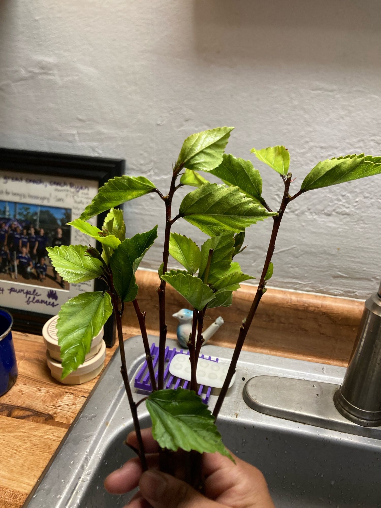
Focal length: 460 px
Input: What depth would a depth sensor at the camera report for the stacked ceramic container? Measure in cm.
Output: about 61.2 cm
Input: So how far away from us is the ceramic bird figurine seen at (x=188, y=327) in this picture? Measure in cm.
Output: about 66.1 cm
Input: Estimate the camera's range to the green leaf seen at (x=220, y=209). Measure in cm.
Output: about 34.8 cm
Input: Which object lies further away from the lens, the spot at (x=342, y=192) or the reddish-brown stem seen at (x=255, y=299)?
Output: the spot at (x=342, y=192)
Input: what depth is the spot at (x=198, y=26) at
Measure in cm.
Output: about 56.8 cm
Input: How far into the scene is the spot at (x=227, y=5), counting from the camera? Measure in cm.
Output: about 55.5 cm
Input: what is distance of the spot at (x=328, y=80) to the camera
Measure in cm.
Output: about 56.6 cm
